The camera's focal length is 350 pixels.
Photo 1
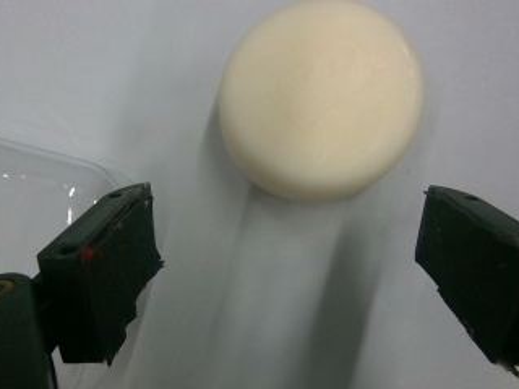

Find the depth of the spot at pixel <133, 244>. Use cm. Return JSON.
{"answer_cm": 8.1}
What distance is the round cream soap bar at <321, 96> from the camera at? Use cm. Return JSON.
{"answer_cm": 10.7}
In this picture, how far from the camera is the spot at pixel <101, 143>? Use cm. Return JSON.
{"answer_cm": 15.3}
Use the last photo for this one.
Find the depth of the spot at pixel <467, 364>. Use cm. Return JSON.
{"answer_cm": 12.9}
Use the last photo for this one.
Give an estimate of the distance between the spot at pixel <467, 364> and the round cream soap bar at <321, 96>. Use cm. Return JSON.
{"answer_cm": 11.0}
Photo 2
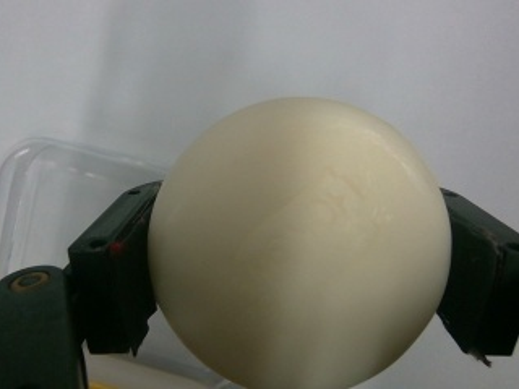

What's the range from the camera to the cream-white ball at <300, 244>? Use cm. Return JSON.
{"answer_cm": 6.8}
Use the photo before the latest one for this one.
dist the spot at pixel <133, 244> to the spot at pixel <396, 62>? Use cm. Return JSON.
{"answer_cm": 9.1}
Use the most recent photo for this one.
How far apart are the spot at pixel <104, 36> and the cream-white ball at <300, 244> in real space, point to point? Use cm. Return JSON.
{"answer_cm": 16.3}
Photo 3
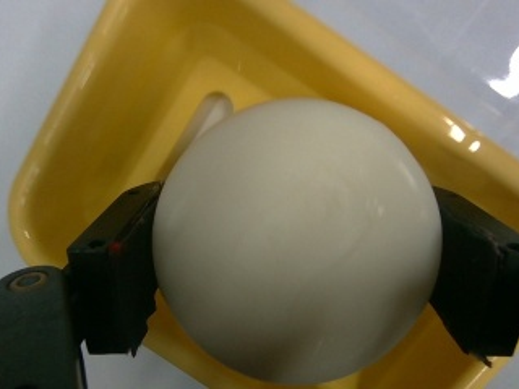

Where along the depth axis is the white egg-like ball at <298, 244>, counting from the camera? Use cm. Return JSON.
{"answer_cm": 6.9}
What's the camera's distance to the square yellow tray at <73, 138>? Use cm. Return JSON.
{"answer_cm": 9.5}
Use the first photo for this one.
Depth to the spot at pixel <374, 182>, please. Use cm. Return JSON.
{"answer_cm": 10.9}
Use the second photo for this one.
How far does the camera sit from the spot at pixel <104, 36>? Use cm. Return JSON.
{"answer_cm": 17.4}
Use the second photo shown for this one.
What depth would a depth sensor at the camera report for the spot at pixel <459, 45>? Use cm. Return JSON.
{"answer_cm": 16.2}
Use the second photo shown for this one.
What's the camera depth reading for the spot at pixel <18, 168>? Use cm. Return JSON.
{"answer_cm": 18.2}
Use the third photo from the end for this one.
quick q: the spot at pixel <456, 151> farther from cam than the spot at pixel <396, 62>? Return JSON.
{"answer": true}
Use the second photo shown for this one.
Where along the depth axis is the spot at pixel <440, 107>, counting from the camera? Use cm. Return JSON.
{"answer_cm": 16.4}
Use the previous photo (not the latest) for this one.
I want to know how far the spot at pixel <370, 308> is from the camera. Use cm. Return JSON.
{"answer_cm": 7.0}
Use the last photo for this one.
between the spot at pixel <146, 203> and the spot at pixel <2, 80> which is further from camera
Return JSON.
{"answer": "spot at pixel <2, 80>"}
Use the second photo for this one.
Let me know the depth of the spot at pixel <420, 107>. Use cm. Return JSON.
{"answer_cm": 16.5}
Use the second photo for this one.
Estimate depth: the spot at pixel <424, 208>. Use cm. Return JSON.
{"answer_cm": 7.1}
